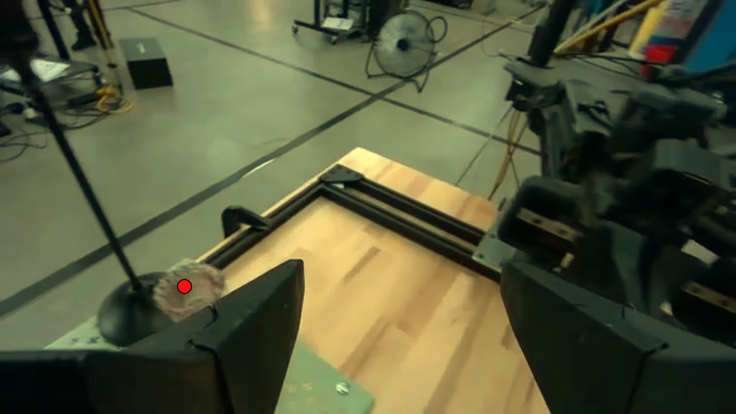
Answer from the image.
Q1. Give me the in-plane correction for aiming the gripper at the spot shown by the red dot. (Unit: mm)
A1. Left 127 mm, then down 68 mm.

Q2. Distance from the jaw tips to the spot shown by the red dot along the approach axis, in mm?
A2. 103 mm.

